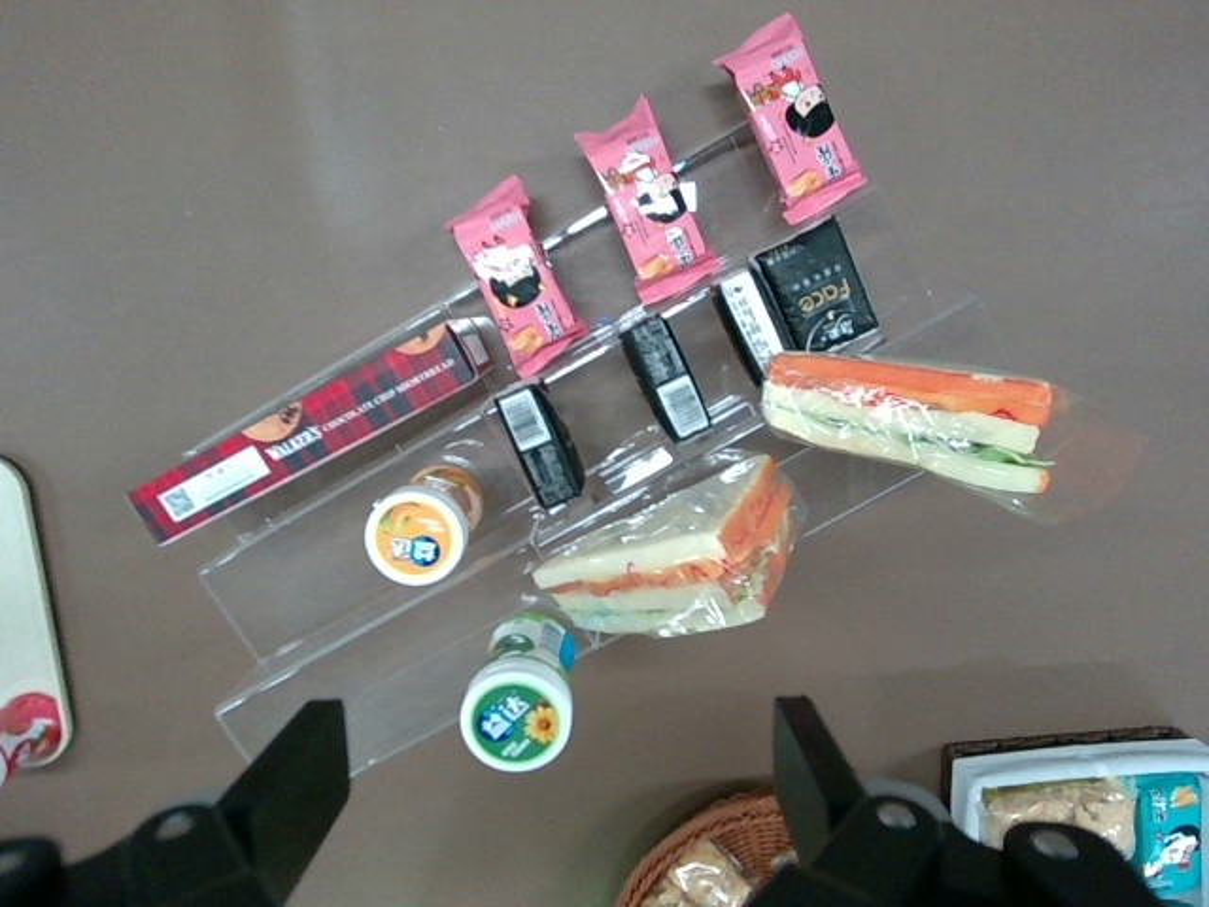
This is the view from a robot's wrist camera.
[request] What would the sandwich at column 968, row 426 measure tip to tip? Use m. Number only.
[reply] 0.137
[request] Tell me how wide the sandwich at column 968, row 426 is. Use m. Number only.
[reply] 0.047
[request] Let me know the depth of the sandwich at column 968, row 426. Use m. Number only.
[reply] 0.330
